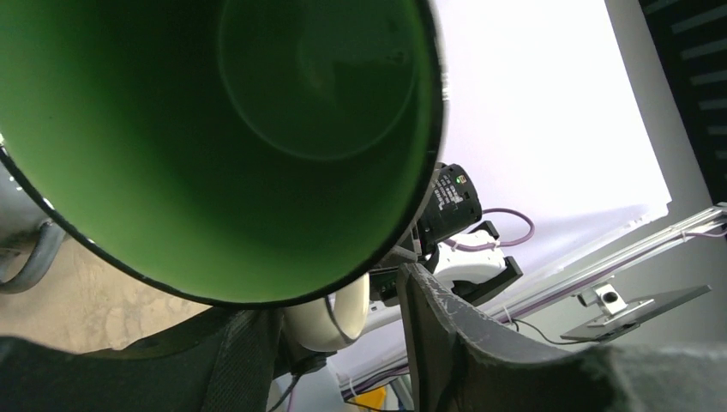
Figure out whether the mug at (26,225) lies left or right of the hand. Answer: left
Figure out whether the handle at (31,274) lies left or right of the hand. Answer: left
How far back from the lens is the mug at (26,225)? Use m. No need to be exact. Answer: 0.28 m
How much further along its pointing direction must the tool tip go to reach the level of the handle at (31,274)? Use m. No need to be exact. Answer: 0.07 m
